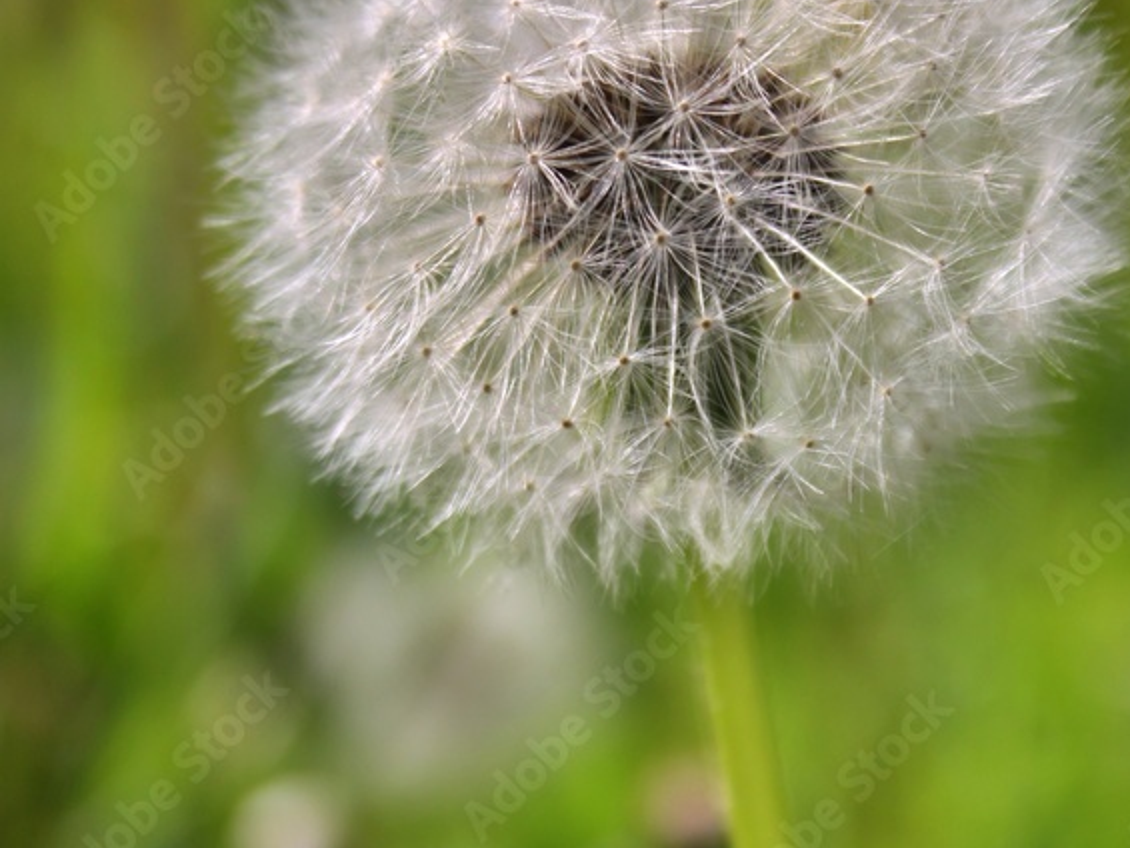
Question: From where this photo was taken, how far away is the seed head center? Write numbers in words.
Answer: six inches

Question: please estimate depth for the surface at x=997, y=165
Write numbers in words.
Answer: six inches

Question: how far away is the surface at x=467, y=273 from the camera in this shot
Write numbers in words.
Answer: six inches

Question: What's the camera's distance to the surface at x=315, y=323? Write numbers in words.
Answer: six inches

